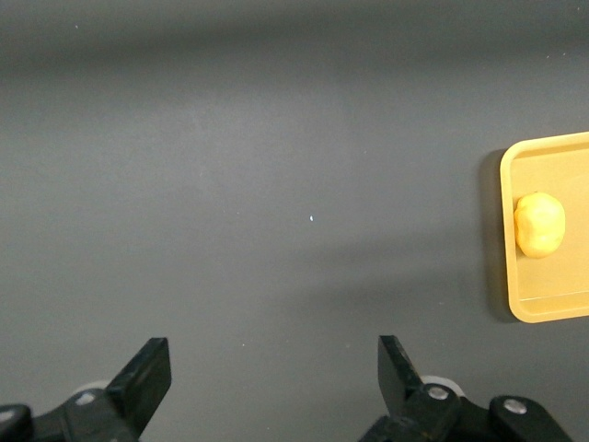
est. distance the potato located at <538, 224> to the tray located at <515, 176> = 8.0cm
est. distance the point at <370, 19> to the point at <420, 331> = 46.2cm
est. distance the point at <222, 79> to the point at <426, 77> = 28.9cm
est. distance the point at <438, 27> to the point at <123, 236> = 54.2cm
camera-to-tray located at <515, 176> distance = 51.5cm
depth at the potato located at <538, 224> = 47.6cm
